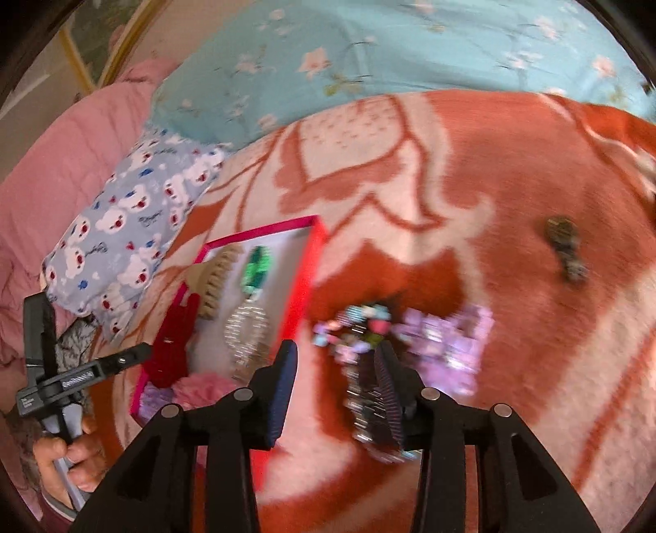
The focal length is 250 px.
* **Distance (the surface at 388,368, the surface at 370,243):** 19 centimeters
* **distant one of the surface at 415,266, the surface at 388,368:** the surface at 415,266
* **the surface at 361,407 or the surface at 138,388 farther away:** the surface at 138,388
* **the surface at 367,171 or the surface at 370,243 in front:** the surface at 370,243
